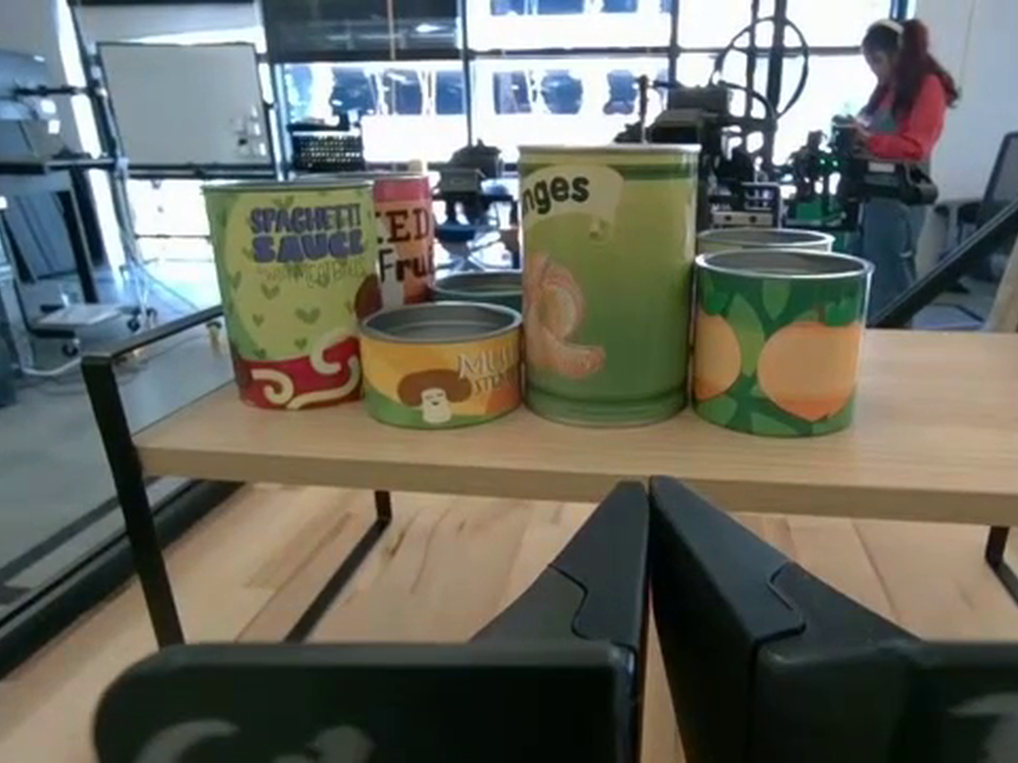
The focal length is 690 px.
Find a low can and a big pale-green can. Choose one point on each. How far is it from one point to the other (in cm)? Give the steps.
Low can: pixel (781, 297), depth ≈ 23.8 cm
Big pale-green can: pixel (607, 193), depth ≈ 23.0 cm
Offset in the image plane ≈ 6.9 cm
Depth offset = 23.8 − 23.0 = 0.8 cm
Total distance = √(offset in the image plane² + depth offset²) = √(6.9² + 0.8²) = 6.9 cm
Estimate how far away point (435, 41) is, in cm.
406.0
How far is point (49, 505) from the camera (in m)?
2.10
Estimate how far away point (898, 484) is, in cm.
22.4
